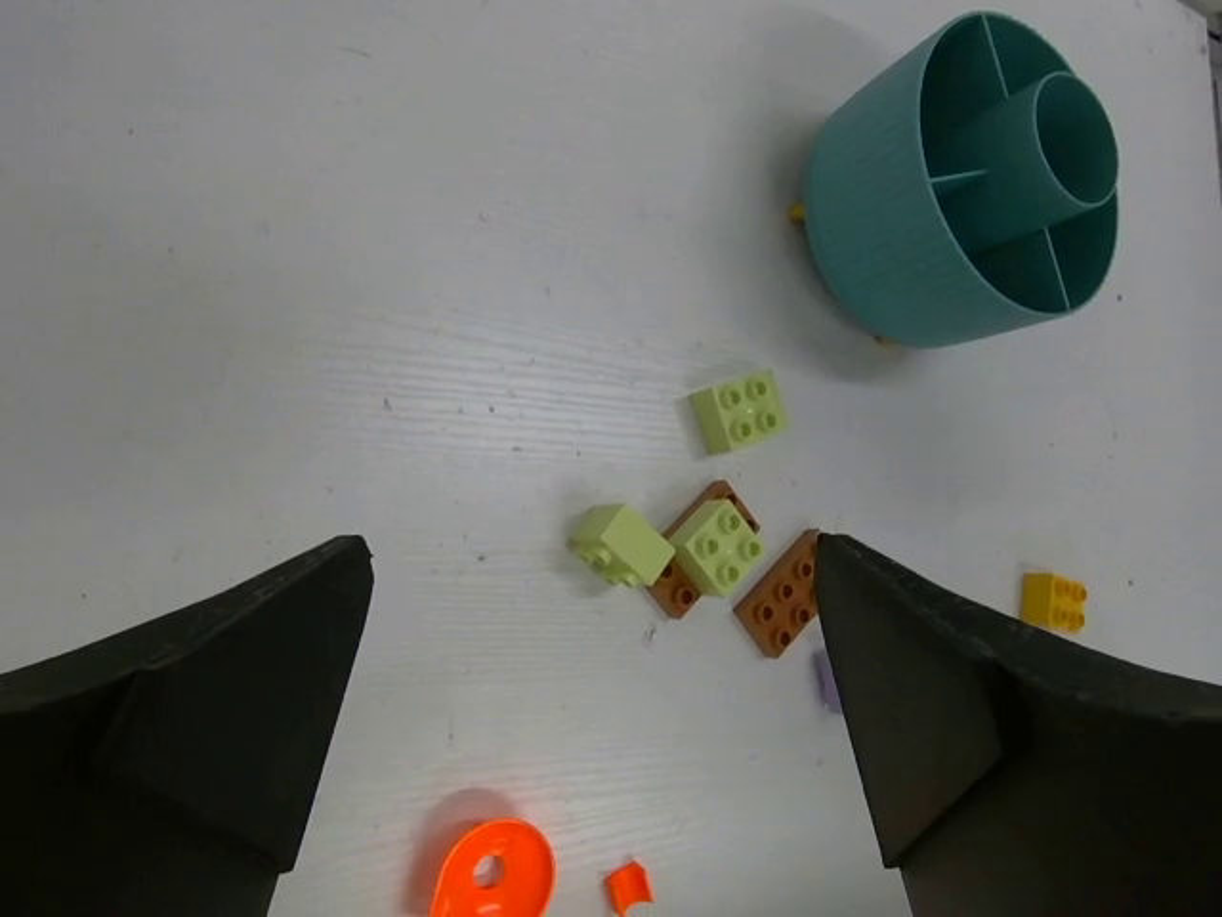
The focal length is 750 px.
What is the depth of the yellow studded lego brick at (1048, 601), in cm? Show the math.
Real size ≈ 3.8 cm
Edge pixels: (1021, 598), (1084, 606)
Size in the image = sqrt((1084 - 1021)^2 + (606 - 598)^2) = 64 px
Depth = focal length * real size / size in the image = 750 * 3.8 / 64 = 44.5 cm
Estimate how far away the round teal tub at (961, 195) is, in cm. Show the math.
Real size ≈ 14.3 cm
Edge pixels: (877, 79), (1055, 316)
Size in the image = sqrt((1055 - 877)^2 + (316 - 79)^2) = 296 px
Depth = focal length * real size / size in the image = 750 * 14.3 / 296 = 36.2 cm
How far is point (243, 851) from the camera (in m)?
0.101
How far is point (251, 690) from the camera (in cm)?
10.4
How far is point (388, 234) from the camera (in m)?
0.308
